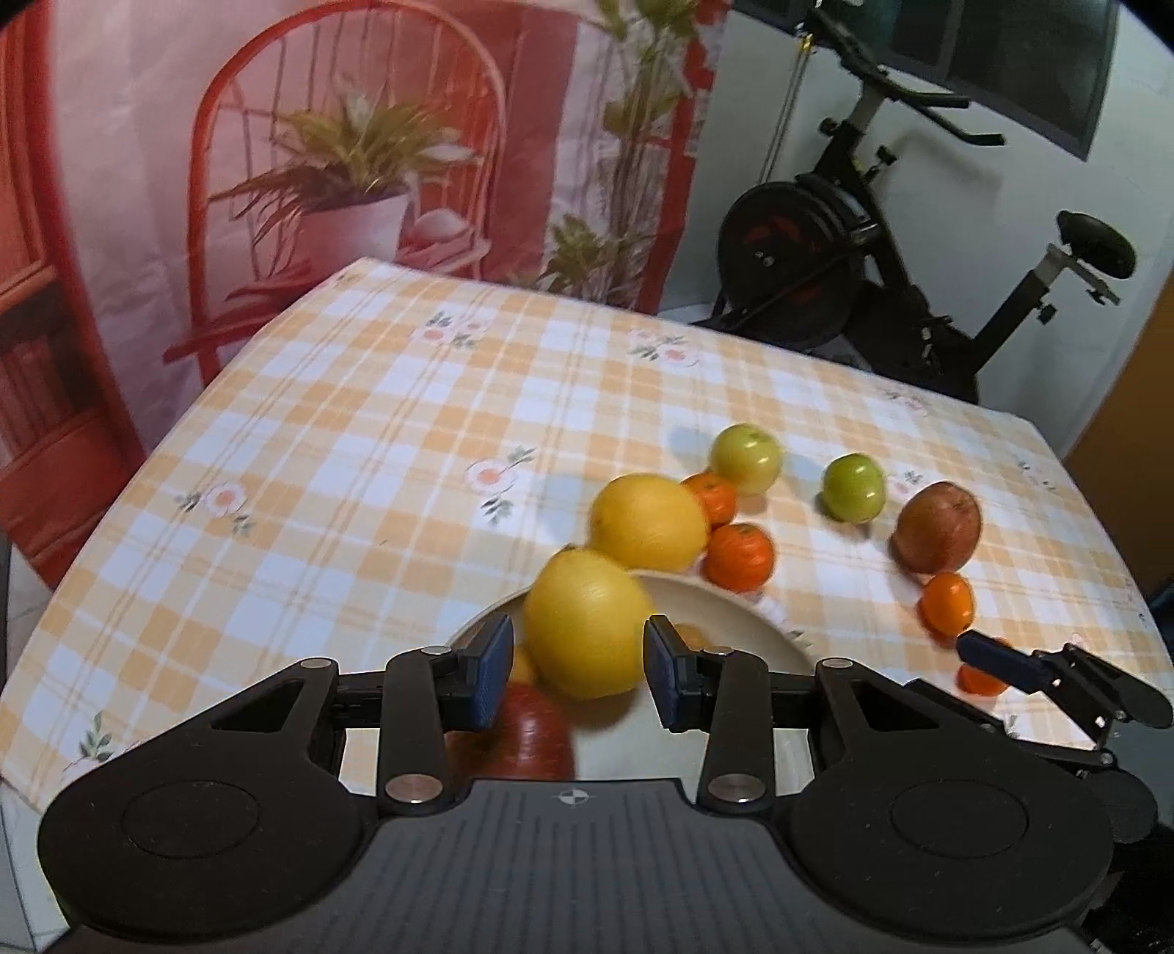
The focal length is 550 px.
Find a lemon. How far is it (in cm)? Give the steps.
Position in the image: (646, 521)
Edges: (589, 515), (709, 528)
Size in the image = √((709 − 589)² + (528 − 515)²) = 121 px
True size ≈ 6.3 cm
Distance from the camera = focal length × true size / size in the image = 550 × 6.3 / 121 = 28.6 cm
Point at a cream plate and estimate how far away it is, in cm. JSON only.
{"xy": [621, 740], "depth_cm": 22.4}
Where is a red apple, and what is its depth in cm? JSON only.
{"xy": [527, 740], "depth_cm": 16.5}
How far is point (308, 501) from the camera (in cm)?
29.7
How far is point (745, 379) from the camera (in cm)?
46.5
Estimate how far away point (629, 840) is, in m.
0.052
